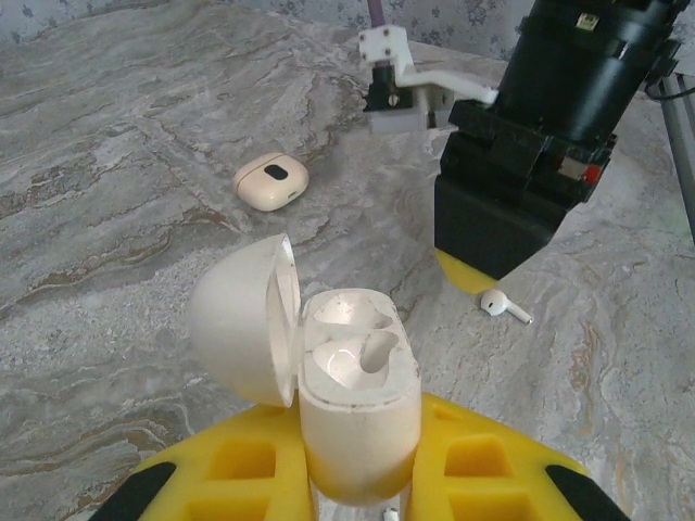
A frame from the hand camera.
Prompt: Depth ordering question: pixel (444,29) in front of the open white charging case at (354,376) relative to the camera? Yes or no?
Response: no

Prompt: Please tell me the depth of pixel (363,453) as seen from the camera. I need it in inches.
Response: It's about 2.4 inches away.

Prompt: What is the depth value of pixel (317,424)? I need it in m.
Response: 0.062 metres, roughly.

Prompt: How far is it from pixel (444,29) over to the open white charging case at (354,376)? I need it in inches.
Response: I get 25.1 inches.

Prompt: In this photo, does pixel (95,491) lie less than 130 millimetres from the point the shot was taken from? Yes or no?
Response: no

